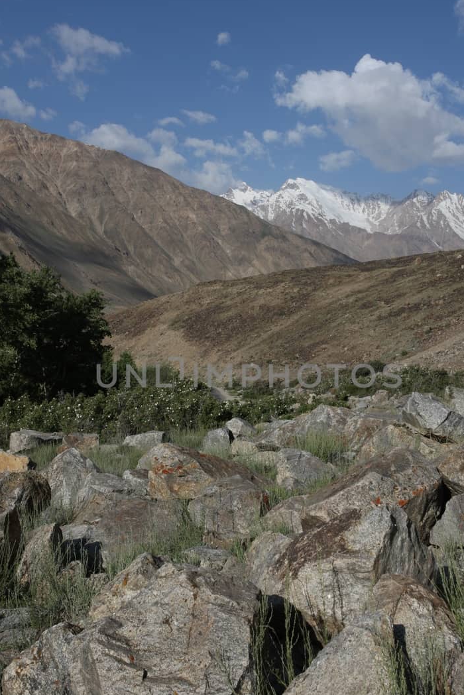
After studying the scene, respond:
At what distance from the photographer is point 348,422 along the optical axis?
9.45 meters

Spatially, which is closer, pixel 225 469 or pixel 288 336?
pixel 225 469

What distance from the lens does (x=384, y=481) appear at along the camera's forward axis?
4.61 metres

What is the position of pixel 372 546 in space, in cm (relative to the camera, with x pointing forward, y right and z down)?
(371, 74, 105)

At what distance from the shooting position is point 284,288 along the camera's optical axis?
51552 millimetres

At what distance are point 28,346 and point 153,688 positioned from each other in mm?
17842

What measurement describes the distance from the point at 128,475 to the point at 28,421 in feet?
23.1

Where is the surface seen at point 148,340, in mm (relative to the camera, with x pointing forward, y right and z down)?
(51492, -5959, -496)

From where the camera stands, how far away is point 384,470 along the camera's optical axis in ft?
16.5

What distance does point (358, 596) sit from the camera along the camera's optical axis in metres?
3.63

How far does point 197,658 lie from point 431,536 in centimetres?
195

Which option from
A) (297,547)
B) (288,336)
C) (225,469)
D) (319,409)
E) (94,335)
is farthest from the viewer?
(288,336)

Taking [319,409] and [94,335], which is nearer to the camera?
[319,409]

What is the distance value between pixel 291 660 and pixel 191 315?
1976 inches

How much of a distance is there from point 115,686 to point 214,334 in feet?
147

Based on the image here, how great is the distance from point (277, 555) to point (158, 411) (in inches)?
361

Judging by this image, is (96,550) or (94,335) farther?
(94,335)

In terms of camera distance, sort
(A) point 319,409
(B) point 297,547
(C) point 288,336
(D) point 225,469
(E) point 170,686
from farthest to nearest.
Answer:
(C) point 288,336 → (A) point 319,409 → (D) point 225,469 → (B) point 297,547 → (E) point 170,686

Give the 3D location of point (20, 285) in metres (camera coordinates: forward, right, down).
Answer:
(20.69, -6.06, -1.77)

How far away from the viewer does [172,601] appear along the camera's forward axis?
3.42m

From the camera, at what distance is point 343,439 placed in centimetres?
881

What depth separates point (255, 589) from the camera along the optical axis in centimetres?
358

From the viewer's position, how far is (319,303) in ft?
152
